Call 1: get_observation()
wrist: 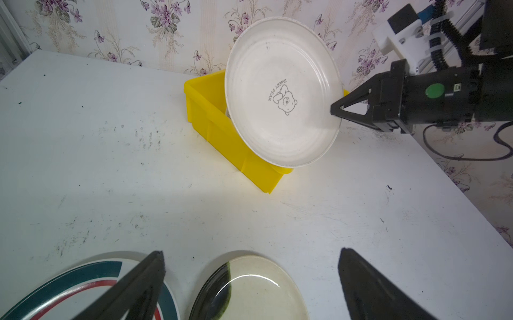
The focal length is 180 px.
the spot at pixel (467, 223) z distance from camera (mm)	443
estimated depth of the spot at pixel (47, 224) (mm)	236
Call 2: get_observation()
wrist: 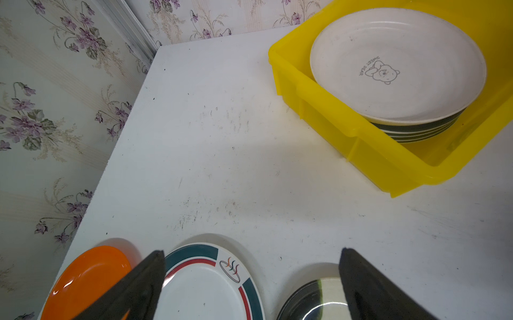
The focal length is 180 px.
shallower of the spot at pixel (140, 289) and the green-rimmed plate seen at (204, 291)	spot at pixel (140, 289)
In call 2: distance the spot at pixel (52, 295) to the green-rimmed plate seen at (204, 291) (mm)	242
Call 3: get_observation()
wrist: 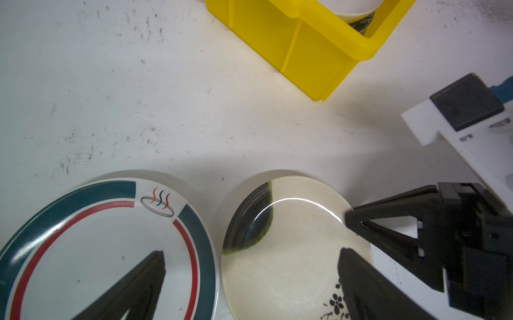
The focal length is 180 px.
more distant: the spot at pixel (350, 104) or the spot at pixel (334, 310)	spot at pixel (350, 104)
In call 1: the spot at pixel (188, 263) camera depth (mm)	251
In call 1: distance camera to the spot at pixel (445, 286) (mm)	326
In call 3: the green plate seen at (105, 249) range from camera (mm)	166
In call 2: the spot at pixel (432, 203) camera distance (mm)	223
